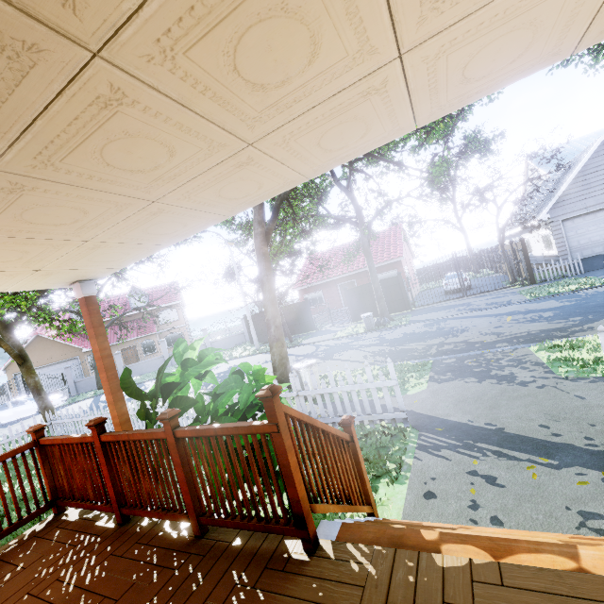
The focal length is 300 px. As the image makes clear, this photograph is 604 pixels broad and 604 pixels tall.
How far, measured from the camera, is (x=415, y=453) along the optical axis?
4289 mm

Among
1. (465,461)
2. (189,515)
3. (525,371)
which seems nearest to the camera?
(189,515)

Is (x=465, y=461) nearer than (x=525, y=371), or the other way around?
(x=465, y=461)

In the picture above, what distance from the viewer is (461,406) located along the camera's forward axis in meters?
5.40

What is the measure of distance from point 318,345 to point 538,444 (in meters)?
13.2

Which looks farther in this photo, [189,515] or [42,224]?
[189,515]

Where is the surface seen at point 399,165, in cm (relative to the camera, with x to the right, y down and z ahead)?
(381, -532, 1177)

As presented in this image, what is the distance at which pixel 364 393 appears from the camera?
5.45 m

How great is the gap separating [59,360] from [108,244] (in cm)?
3289

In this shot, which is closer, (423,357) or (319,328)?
(423,357)

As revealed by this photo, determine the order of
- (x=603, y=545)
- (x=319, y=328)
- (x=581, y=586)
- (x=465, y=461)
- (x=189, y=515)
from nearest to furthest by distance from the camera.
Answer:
(x=581, y=586) → (x=603, y=545) → (x=189, y=515) → (x=465, y=461) → (x=319, y=328)

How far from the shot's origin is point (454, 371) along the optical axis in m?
7.27

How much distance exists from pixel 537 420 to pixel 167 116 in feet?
18.5

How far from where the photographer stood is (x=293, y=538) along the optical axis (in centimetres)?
226

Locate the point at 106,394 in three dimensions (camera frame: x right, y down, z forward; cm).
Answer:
(-283, 133, 437)

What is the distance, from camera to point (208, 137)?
5.99 ft

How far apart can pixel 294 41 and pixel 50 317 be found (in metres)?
13.1

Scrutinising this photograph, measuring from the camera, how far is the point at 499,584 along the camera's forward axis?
5.16 feet

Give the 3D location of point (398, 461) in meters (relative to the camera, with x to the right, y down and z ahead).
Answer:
(1.31, 2.16, 4.10)

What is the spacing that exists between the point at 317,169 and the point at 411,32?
1.34 metres

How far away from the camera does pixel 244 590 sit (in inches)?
76.5

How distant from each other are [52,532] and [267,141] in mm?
4503

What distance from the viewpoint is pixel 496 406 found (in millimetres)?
5066
